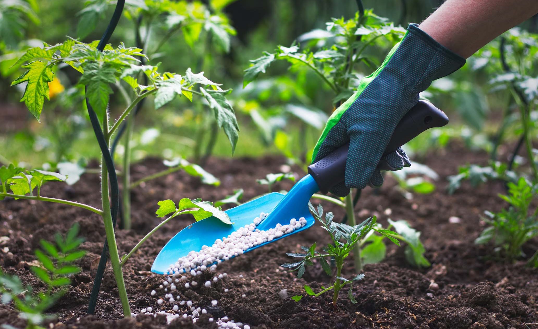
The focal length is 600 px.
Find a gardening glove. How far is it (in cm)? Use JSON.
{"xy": [383, 109], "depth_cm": 57.6}
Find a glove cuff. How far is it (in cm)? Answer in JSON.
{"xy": [436, 45], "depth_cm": 56.8}
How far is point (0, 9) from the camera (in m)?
0.816
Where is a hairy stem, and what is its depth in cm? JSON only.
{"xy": [111, 230], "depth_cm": 54.0}
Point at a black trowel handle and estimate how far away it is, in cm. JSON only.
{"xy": [400, 137], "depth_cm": 59.9}
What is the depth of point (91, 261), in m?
0.651
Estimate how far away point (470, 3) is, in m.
0.562
